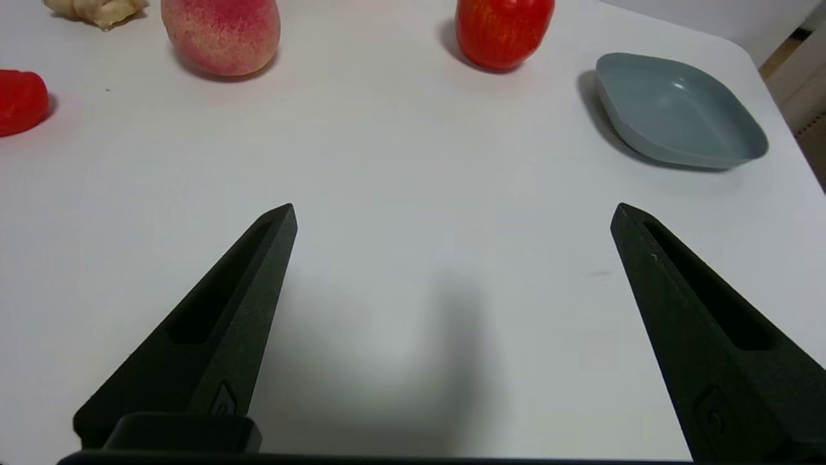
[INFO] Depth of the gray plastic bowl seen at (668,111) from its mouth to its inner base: 2 cm
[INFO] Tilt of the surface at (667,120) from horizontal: 1°
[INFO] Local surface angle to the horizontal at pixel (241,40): 86°
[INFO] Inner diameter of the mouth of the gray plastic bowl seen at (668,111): 13 cm
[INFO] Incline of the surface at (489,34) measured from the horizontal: 87°
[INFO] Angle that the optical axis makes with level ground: 53°
